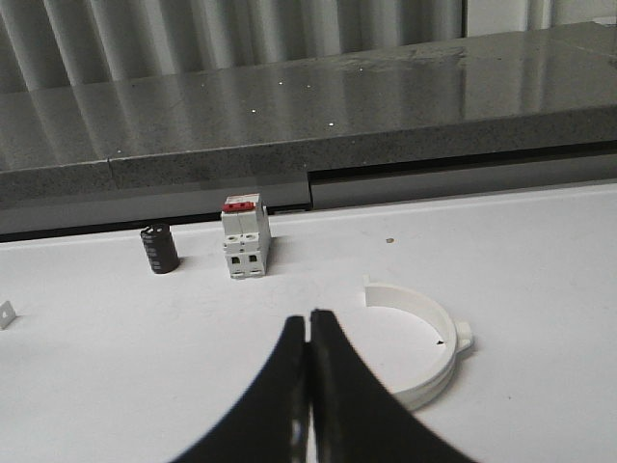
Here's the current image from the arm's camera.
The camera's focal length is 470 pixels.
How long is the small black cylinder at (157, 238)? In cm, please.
5 cm
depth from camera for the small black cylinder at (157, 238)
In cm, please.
49 cm
